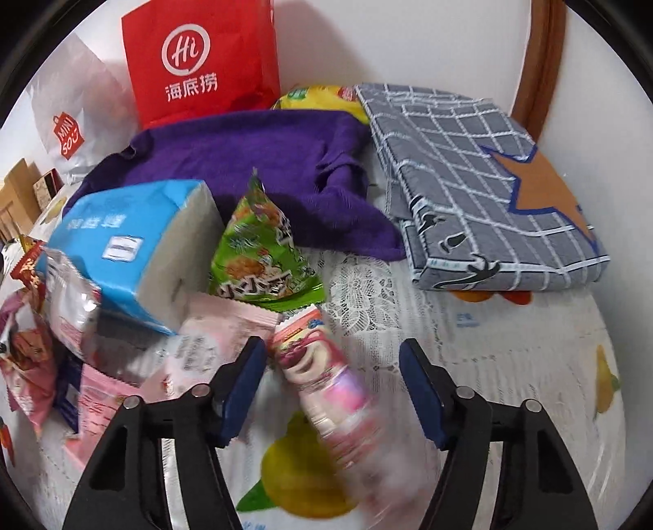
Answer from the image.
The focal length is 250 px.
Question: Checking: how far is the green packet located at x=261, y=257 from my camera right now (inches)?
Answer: About 4.5 inches

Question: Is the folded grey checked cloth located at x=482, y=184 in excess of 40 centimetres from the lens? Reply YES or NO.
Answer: NO

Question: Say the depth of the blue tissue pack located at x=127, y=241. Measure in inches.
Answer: About 3.8 inches

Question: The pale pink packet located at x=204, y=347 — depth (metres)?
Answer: About 0.110 metres

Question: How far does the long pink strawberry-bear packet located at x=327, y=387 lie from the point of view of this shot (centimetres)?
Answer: About 9.6 centimetres

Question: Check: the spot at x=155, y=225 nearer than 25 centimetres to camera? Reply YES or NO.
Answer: YES

